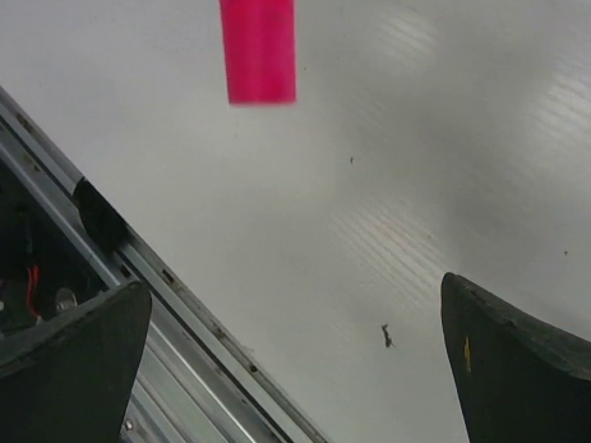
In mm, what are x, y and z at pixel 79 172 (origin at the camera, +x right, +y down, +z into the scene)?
(-172, -39, 406)

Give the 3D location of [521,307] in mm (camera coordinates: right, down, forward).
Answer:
(100, 38, 218)

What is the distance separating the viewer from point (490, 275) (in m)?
0.23

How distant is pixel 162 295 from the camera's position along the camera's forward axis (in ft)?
1.17

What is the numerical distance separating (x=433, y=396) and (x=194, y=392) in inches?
6.62

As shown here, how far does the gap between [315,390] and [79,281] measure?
0.709ft

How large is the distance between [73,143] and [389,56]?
27.0 cm

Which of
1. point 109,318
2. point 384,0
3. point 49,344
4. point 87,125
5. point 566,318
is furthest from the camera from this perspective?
point 87,125

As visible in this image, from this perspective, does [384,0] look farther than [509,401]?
Yes

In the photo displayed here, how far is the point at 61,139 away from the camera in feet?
1.35

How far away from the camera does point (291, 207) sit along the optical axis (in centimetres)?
28.6

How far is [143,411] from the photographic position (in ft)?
1.20

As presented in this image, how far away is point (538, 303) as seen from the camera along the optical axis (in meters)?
0.21

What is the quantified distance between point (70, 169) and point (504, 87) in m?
0.34

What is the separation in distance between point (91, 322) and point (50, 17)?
0.39 metres

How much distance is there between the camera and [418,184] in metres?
0.24

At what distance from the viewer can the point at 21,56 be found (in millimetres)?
439

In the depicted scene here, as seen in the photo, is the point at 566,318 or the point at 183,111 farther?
the point at 183,111

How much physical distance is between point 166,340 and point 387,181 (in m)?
0.20

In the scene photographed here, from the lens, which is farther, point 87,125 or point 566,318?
point 87,125

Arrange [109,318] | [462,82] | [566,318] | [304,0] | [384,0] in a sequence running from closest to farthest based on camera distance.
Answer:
[109,318] → [566,318] → [462,82] → [384,0] → [304,0]

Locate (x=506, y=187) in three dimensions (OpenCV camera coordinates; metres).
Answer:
(0.093, -0.015, 0.220)

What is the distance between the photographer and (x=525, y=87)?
0.21m
